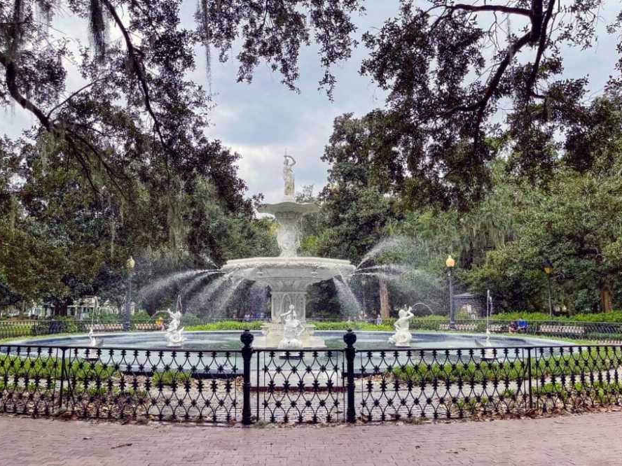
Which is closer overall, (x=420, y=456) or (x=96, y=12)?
(x=420, y=456)

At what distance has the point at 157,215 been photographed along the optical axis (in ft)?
36.4

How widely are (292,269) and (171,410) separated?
7.18 m

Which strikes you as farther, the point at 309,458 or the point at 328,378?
the point at 328,378

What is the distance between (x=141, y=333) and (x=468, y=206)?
1785cm

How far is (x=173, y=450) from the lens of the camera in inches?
223

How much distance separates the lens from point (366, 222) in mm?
38307

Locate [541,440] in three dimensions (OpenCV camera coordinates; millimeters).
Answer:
(2716, 2446, 6166)

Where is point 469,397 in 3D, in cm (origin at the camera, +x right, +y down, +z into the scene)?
(234, 243, 769)

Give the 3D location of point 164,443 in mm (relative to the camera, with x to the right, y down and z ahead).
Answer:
(-1689, 2430, 5911)

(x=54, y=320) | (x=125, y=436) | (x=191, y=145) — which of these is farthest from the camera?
(x=54, y=320)

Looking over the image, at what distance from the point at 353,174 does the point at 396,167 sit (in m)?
29.3

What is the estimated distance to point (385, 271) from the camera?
37.4 metres

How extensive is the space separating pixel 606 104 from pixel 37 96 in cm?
1001

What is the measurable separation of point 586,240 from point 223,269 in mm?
20592

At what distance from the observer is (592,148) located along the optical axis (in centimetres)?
941

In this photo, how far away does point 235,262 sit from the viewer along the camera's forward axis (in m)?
14.5

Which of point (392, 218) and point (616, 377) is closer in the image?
point (616, 377)

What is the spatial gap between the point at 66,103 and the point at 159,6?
2697 millimetres

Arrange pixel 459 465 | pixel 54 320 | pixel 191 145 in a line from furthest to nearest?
pixel 54 320, pixel 191 145, pixel 459 465

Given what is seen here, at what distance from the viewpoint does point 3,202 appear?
1327 cm

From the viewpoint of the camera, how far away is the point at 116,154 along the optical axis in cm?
1050

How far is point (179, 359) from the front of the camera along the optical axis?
12.9 m
